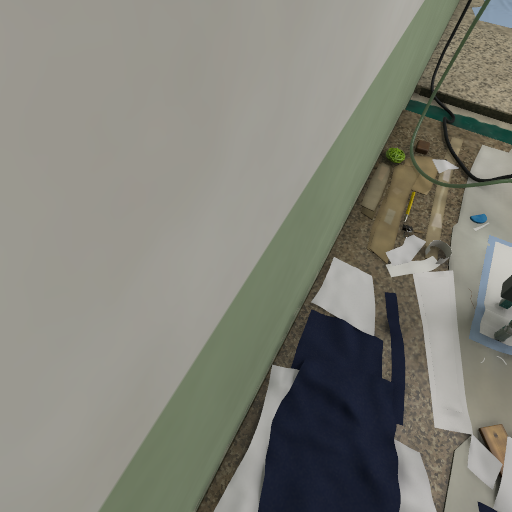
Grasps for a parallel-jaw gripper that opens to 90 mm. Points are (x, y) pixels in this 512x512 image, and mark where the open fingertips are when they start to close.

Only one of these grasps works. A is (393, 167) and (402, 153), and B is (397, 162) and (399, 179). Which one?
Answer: A

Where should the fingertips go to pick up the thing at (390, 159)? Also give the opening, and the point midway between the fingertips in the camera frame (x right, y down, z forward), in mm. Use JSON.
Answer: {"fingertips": [[381, 159], [406, 157]], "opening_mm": 63, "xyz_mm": [329, -232, 913]}

